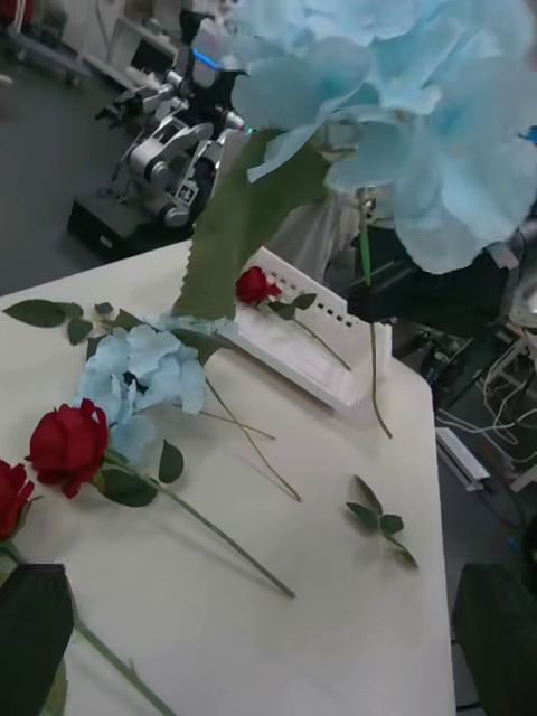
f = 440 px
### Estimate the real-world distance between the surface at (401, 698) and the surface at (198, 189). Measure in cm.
Around 207.1 centimeters.

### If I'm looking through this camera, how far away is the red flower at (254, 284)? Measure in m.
Around 0.909 meters.

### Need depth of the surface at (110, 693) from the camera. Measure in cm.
Around 32.4 centimeters.

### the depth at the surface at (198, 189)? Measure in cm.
Around 209.5 centimeters.

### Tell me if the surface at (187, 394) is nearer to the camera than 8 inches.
No.

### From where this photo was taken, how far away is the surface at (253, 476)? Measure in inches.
Around 22.6 inches.

